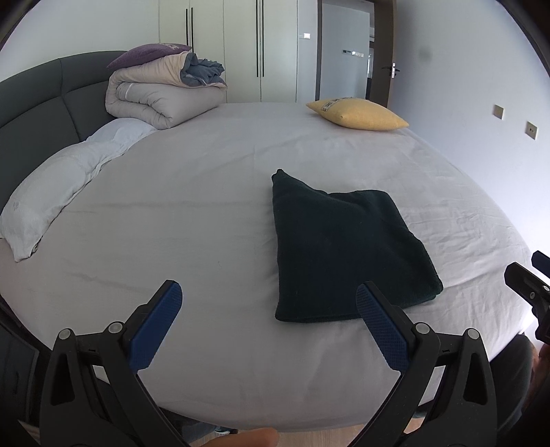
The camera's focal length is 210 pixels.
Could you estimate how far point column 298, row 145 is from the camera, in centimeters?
I'd estimate 72.3 centimeters.
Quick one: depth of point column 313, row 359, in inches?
The depth is 8.7 inches.
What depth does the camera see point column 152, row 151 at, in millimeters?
I'd say 720 millimeters.
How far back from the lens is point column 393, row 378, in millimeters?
I'd say 179 millimeters.
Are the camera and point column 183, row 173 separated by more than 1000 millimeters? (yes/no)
no
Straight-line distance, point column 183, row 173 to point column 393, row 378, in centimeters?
Estimated: 66.0 centimeters.
